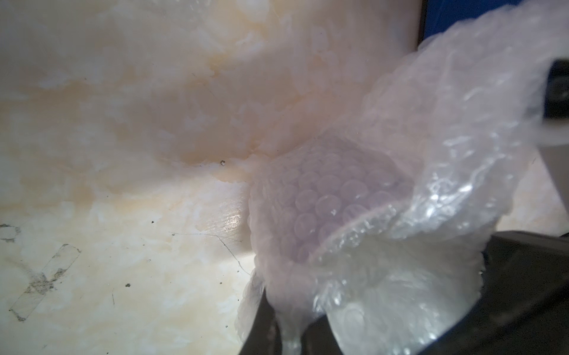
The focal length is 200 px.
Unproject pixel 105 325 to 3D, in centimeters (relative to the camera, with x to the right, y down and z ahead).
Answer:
(-14.6, 11.7, 16.1)

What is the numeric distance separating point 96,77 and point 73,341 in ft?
0.631

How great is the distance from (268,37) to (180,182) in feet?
0.369

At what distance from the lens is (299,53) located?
141 mm

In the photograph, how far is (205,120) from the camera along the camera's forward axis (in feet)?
0.454

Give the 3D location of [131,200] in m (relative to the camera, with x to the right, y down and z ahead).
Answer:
(-0.109, 0.018, 0.141)

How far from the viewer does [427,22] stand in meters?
0.151

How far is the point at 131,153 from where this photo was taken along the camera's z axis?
13.3 centimetres

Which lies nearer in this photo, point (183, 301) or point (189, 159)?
point (189, 159)

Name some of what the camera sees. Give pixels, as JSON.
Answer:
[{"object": "pale lavender mug", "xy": [326, 197]}]

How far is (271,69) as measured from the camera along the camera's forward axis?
0.139m

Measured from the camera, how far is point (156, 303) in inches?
6.54

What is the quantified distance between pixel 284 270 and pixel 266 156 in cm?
9.9

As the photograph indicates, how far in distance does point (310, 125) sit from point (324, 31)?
61 mm

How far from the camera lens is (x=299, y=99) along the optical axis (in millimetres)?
149

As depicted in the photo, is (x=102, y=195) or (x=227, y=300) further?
(x=227, y=300)

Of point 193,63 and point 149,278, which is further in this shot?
point 149,278

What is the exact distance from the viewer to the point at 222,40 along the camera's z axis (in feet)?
0.422
